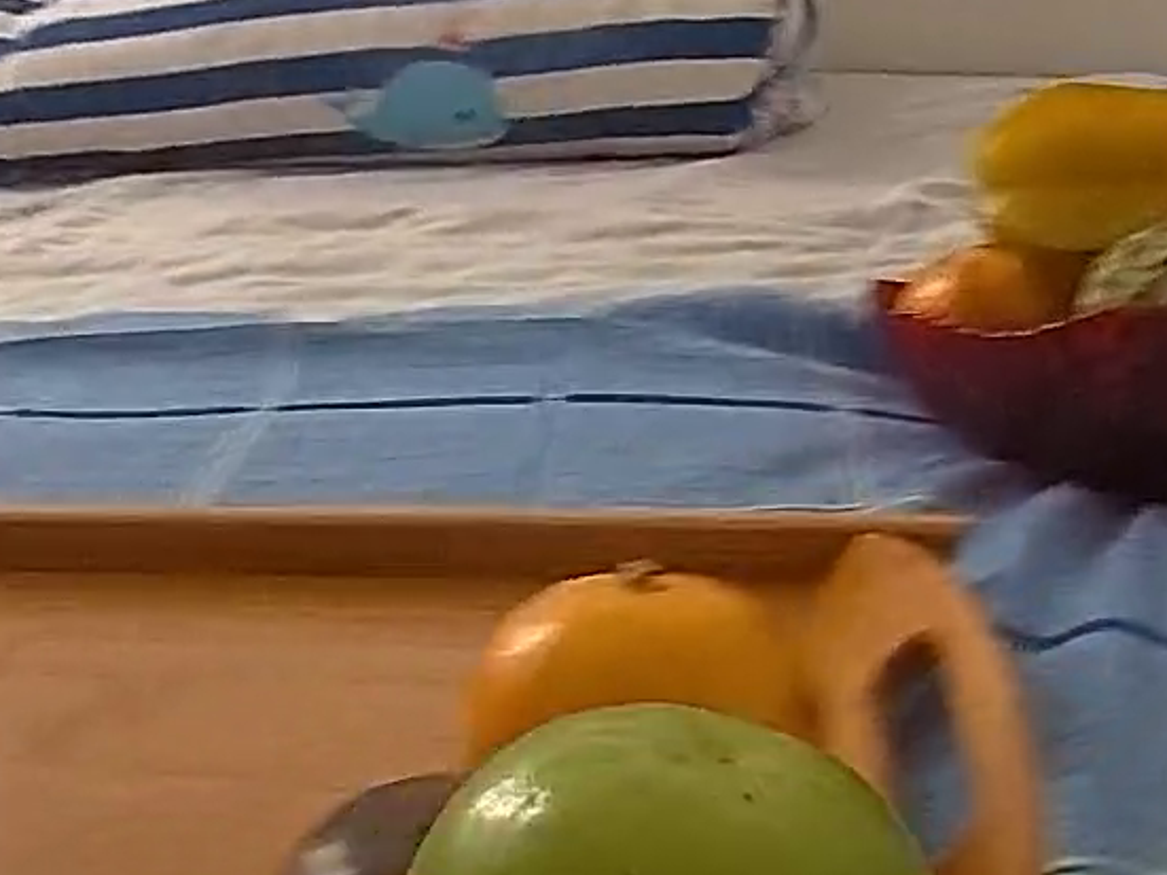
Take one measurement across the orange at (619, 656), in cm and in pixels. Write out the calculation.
Real span ≈ 5.8 cm
Opposite edges: (477, 668), (792, 643)
Span in the image = √((792 - 477)² + (668 - 643)²) = 316 px
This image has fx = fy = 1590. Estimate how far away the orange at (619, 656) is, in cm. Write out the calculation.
Distance = focal length × real span / span in the image = 1590 × 5.8 / 316 = 29.2 cm
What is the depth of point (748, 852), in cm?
11.9
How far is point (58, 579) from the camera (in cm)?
43.6
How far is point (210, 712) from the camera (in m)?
0.369
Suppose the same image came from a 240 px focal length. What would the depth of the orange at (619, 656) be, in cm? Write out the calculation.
Distance = focal length × real span / span in the image = 240 × 5.8 / 316 = 4.4 cm
